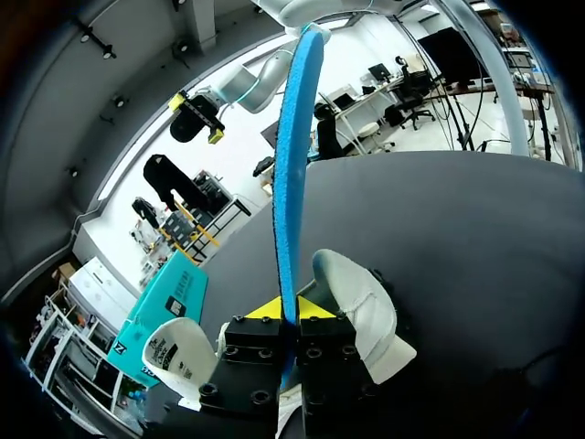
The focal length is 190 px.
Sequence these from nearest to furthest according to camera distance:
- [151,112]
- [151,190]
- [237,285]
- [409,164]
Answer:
[409,164] → [237,285] → [151,112] → [151,190]

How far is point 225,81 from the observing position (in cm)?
40.2

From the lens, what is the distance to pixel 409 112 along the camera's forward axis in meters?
2.48

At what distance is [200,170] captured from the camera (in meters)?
2.59

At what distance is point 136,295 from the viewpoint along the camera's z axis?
2302 mm

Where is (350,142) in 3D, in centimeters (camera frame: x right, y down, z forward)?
(101.0, -139.5, 296.5)

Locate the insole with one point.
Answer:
(292, 155)

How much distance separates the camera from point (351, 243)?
0.29 m

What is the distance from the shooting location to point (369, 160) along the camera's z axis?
0.49 m

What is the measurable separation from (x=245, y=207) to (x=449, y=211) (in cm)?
304.4

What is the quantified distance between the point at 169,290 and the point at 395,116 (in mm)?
3819

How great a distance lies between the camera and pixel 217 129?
315 mm

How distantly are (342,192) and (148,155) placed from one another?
11.153ft

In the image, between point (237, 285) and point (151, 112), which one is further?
point (151, 112)

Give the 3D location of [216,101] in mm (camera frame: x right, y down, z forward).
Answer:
(-187, -306, 387)

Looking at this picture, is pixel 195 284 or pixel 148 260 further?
pixel 148 260

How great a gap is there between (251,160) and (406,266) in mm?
3059

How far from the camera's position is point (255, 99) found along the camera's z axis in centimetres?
47.2
